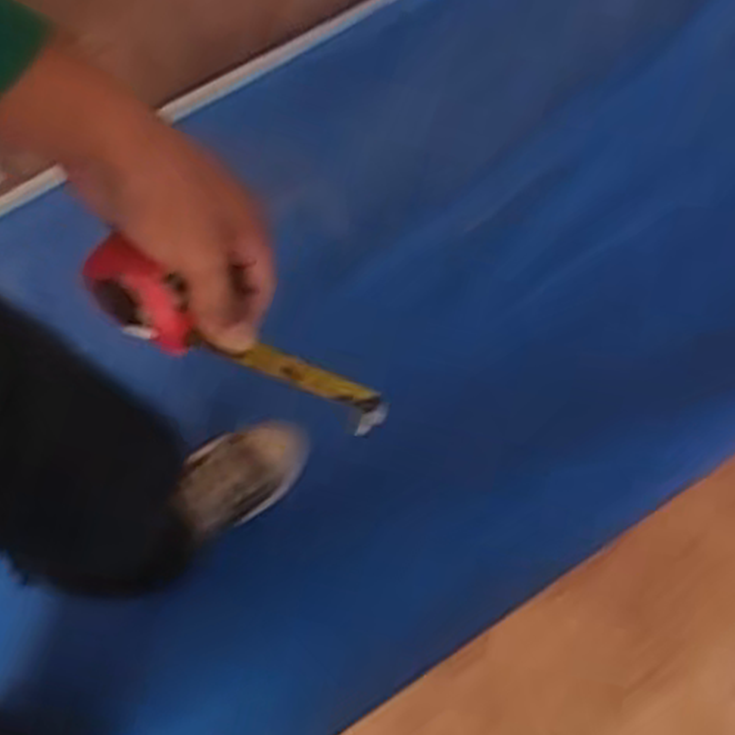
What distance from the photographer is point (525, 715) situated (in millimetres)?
557

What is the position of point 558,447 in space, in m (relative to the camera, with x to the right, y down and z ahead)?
(0.237, 0.098, 1.239)

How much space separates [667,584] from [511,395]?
0.698 metres

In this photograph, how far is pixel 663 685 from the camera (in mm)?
558

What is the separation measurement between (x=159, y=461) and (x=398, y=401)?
17.04 inches

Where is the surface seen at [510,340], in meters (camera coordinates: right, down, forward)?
(0.188, -0.035, 1.315)

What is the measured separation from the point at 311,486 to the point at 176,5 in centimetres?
62.8

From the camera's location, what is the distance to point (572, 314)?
1.349 metres

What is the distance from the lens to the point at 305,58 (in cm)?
146.1

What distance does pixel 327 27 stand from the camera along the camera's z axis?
139.2cm

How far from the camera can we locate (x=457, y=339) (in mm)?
1312

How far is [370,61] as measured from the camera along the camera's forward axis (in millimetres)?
1515

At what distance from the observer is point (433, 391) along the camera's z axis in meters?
1.268

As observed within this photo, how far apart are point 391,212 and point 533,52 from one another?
35.4 centimetres

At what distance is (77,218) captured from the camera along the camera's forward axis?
1.408 metres

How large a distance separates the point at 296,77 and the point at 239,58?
10.6 cm

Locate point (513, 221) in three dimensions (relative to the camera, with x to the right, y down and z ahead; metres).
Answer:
(0.208, -0.207, 1.420)
